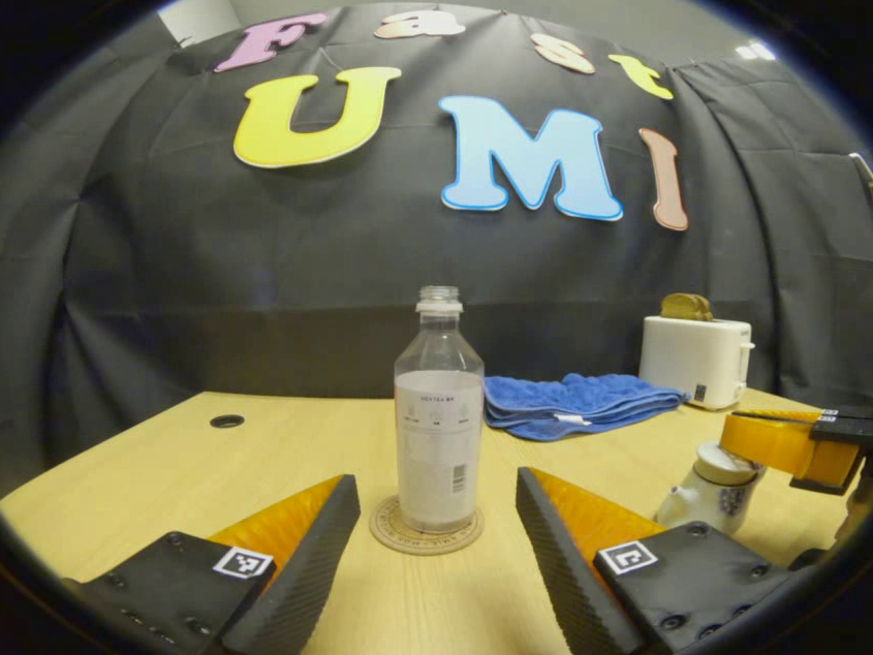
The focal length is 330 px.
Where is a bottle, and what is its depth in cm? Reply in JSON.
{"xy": [438, 366], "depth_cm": 20.5}
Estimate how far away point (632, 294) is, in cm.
58.5
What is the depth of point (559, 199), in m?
0.544
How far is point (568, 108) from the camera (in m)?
0.532
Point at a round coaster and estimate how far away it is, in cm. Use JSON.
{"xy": [406, 538], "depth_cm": 21.3}
